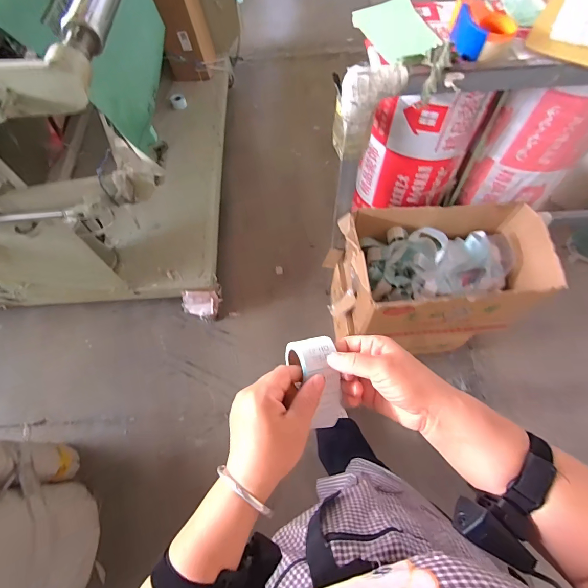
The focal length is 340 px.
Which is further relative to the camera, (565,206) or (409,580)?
(565,206)

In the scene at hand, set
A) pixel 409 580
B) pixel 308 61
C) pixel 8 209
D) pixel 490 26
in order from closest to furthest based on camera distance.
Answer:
pixel 409 580 < pixel 490 26 < pixel 8 209 < pixel 308 61

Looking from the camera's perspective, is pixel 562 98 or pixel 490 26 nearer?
pixel 490 26

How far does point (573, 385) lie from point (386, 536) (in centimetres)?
130.6

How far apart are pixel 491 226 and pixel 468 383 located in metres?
0.645

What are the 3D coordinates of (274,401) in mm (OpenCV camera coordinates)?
(-18, 101, 318)

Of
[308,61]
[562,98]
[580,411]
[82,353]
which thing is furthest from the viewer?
[308,61]

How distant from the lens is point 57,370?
144.1 centimetres

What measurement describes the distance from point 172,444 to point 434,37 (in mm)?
1452

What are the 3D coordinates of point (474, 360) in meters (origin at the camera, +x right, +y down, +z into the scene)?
(0.749, 0.276, 1.405)

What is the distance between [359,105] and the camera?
712 mm

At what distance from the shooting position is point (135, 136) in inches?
49.55

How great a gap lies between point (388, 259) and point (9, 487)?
1.282 metres

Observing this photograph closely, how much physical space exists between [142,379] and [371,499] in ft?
3.733

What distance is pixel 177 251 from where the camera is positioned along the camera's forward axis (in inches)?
57.11

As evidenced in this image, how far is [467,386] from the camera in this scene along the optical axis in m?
1.348

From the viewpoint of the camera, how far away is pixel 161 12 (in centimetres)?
163.3

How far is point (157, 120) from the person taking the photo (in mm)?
1883

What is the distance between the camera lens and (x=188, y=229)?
4.943 ft

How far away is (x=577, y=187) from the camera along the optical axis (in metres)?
1.478

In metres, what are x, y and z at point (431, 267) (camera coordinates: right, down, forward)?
(0.420, -0.080, 1.035)

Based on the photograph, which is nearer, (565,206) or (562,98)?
(562,98)

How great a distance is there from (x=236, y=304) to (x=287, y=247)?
0.372 meters
